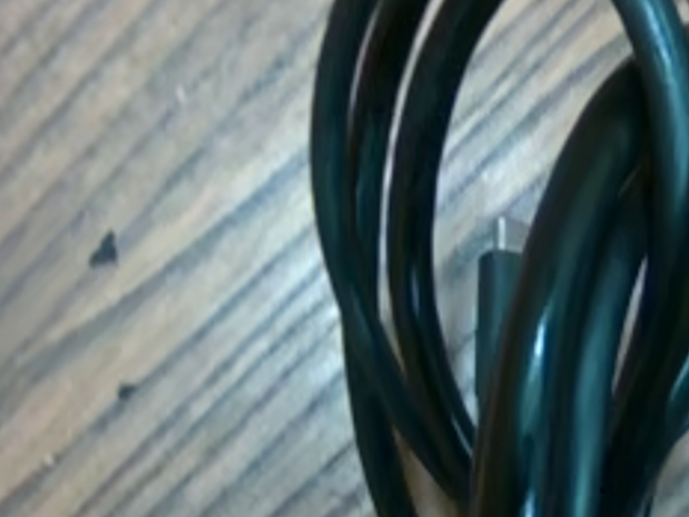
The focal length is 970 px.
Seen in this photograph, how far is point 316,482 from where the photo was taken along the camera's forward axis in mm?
151

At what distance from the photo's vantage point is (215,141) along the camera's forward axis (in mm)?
168

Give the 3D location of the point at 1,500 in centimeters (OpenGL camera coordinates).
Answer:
(-5.2, -3.8, -15.8)

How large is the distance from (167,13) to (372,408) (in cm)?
7.7

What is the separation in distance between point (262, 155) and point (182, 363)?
36mm

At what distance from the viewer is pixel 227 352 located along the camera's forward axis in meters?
0.16

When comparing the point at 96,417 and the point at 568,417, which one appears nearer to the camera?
the point at 568,417

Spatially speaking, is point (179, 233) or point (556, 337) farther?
point (179, 233)

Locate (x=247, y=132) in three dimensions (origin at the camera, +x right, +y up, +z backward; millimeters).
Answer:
(-15, 20, -168)

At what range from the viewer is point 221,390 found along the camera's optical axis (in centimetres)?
15.7

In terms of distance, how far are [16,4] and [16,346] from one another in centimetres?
5.8

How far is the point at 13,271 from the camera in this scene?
16.8cm

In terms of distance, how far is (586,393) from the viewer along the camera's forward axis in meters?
0.07

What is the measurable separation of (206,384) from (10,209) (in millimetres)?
43

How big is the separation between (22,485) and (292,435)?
42mm

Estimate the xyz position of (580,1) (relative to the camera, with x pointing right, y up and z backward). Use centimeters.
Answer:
(4.0, 4.4, -16.5)

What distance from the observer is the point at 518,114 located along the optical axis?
16.1 centimetres

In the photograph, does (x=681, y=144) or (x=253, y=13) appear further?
(x=253, y=13)

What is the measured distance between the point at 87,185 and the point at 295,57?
0.04 metres

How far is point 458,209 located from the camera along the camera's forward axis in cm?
15.9

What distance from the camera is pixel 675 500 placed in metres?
0.14
